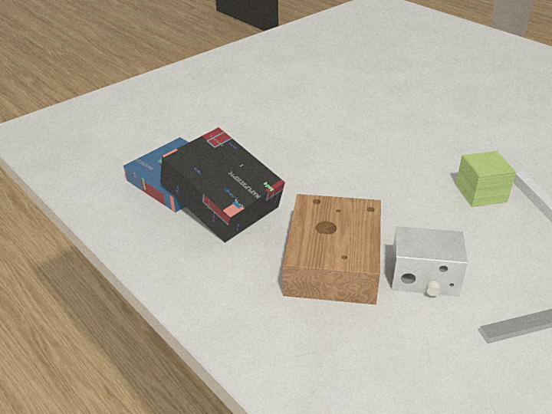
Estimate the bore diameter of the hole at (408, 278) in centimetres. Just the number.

1.5

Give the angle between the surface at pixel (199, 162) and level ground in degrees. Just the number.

15

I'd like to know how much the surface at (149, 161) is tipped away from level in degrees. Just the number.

0

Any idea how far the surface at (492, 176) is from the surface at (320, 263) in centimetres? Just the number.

25.9

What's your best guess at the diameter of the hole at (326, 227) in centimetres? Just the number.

2.3

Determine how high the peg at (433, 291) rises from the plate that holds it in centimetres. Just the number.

0.8

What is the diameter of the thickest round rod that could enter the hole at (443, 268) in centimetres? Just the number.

0.9

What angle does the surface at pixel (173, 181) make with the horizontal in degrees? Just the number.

90

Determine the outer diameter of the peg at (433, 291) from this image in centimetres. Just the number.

1.3

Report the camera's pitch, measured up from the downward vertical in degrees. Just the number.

52

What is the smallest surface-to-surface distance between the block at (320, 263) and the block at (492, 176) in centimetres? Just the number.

12.7

